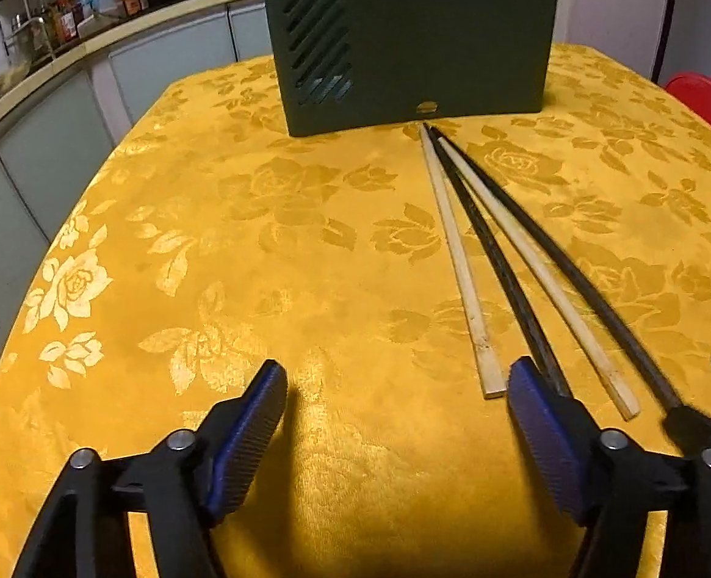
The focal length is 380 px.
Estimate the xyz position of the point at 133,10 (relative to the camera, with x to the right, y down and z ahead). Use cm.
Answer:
(-85.7, -98.4, 90.4)

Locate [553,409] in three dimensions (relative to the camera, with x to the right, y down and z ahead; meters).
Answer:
(0.048, 0.031, 0.080)

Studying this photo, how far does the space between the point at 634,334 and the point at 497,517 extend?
3.81 inches

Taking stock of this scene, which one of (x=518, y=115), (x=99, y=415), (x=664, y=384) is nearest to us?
(x=664, y=384)

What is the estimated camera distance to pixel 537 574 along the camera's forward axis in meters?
0.081

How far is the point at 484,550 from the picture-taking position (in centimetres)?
9.0

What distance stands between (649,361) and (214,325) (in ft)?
0.614

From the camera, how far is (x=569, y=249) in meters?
0.163

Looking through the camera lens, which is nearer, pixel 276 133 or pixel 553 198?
pixel 553 198

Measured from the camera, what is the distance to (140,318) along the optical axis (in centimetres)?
16.5

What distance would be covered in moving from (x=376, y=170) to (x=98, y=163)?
3.311 feet

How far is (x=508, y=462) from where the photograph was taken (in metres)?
0.107

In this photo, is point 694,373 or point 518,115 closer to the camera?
point 694,373

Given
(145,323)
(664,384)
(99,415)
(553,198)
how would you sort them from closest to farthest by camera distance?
(664,384), (99,415), (145,323), (553,198)

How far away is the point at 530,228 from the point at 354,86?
0.513 ft

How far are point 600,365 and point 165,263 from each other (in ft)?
0.702

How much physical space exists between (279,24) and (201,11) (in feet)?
2.620

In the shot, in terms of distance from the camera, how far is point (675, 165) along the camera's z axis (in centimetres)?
20.4

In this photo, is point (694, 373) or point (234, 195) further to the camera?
point (234, 195)

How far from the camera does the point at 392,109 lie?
25.3 cm

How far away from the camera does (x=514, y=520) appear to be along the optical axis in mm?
94

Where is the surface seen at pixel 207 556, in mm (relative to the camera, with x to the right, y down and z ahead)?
(-25, 42, 45)

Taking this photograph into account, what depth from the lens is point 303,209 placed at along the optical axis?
0.203 metres
